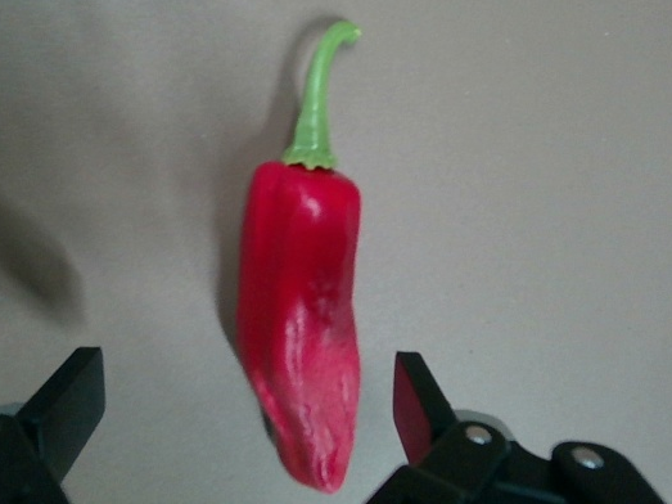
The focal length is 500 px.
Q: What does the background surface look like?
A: It is a plain, flat, light greyish surface with some shadows on it.
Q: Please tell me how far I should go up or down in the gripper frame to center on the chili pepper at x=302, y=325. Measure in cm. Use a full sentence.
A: In the gripper's frame, the chili pepper at x=302, y=325 sits relative to its pointing line, up or down, at 2.5 centimetres up.
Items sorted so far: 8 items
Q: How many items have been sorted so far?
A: 8 items
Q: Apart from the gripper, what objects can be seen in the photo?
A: a red pepper
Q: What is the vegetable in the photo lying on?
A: a plain greyish surface
